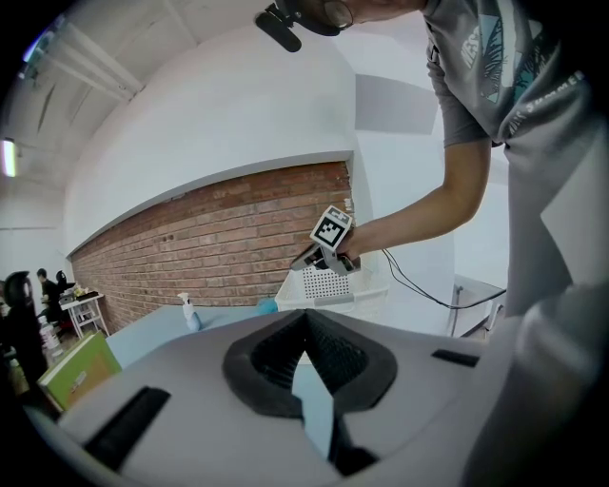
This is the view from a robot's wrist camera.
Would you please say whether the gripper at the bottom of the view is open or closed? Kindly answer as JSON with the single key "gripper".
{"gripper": "open"}
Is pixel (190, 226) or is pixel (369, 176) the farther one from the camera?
pixel (190, 226)
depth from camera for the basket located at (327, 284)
60.3cm
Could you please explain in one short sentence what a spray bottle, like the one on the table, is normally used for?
It is normally used for spraying a liquid, such as a cleaner, onto surfaces.
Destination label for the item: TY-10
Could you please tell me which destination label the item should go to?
TY-10
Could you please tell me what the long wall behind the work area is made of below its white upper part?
Reddish-brown brick
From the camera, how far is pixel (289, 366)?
8.2cm
